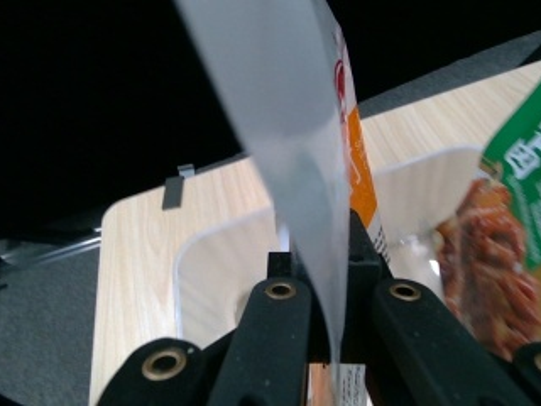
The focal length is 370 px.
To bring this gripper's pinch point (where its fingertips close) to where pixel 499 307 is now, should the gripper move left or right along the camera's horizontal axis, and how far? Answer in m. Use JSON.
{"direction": "right", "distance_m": 0.116}

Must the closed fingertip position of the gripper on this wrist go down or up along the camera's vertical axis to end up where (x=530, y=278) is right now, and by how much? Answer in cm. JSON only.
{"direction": "down", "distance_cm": 3.2}

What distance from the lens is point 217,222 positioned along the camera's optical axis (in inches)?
15.08

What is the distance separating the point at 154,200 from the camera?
1.380ft

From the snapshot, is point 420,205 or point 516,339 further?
point 420,205

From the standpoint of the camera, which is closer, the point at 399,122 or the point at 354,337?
the point at 354,337

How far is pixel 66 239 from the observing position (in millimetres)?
1258

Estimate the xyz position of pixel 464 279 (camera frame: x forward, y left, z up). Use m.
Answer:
(0.246, -0.132, -0.053)

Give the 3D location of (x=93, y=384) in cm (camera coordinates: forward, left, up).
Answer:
(31.2, 14.8, -15.3)

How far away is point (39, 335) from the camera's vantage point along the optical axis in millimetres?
1091

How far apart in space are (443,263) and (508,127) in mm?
116

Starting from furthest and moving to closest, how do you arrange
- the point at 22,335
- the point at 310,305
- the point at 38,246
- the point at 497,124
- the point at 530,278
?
the point at 38,246 → the point at 22,335 → the point at 497,124 → the point at 530,278 → the point at 310,305

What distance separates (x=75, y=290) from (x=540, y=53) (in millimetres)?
1630

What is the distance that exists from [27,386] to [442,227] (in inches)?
45.88

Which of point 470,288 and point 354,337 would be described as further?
point 470,288

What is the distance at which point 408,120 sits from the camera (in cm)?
40.6

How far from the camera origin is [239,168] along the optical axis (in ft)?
1.383

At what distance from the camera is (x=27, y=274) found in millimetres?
1235

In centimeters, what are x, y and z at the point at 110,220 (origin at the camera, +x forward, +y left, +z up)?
(41.8, 17.9, -2.0)

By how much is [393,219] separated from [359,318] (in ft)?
0.793

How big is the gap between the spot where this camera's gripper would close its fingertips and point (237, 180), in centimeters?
30.5

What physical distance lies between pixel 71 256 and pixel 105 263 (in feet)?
3.262

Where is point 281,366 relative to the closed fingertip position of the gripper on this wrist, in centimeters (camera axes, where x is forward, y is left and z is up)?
(-5.9, 1.1, -1.7)

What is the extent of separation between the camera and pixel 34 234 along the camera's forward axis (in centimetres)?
120.9

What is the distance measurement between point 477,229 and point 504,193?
3.1 cm

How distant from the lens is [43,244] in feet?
4.255

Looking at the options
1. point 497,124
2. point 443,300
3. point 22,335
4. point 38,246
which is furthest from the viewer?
point 38,246
